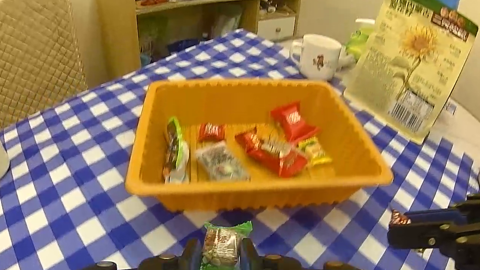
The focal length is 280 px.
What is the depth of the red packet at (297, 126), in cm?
42.0
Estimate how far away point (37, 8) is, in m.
0.752
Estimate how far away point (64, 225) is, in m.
0.286
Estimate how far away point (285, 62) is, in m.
0.607
